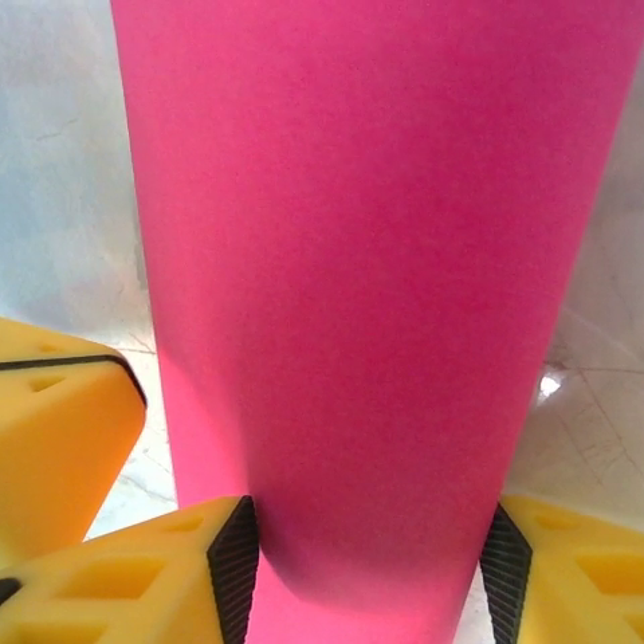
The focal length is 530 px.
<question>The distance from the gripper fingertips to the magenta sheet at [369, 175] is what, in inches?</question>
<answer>2.4 inches</answer>
